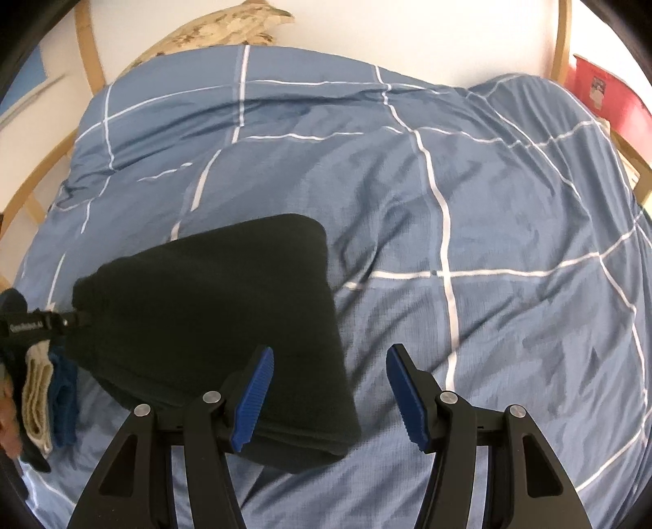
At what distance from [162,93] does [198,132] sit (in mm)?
136

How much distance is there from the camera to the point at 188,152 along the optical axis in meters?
0.368

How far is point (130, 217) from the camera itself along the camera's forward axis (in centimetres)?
28.7

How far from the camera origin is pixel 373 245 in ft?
0.800

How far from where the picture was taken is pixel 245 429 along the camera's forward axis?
0.222 feet

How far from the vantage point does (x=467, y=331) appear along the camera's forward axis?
8.06 inches

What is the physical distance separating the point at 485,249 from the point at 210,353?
283 mm

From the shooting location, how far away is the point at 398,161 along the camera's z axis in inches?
11.65

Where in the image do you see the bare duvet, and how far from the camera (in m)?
[489, 211], 0.258 m

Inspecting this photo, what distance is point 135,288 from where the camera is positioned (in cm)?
15.3

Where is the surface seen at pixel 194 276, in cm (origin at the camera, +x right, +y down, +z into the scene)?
(-9.8, -0.2, 16.3)

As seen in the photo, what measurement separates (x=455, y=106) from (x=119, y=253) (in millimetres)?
733

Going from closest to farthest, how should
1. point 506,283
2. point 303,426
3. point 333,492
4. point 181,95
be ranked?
1. point 303,426
2. point 333,492
3. point 506,283
4. point 181,95

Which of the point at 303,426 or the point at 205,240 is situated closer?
the point at 303,426

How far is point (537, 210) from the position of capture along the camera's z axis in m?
0.265

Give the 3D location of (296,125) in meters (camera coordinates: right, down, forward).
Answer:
(-0.056, -0.266, 0.372)

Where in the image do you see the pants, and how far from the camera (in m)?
(212, 309), 0.153 m

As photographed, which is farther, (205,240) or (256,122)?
(256,122)

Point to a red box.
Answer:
[611,93]

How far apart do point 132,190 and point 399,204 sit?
449mm
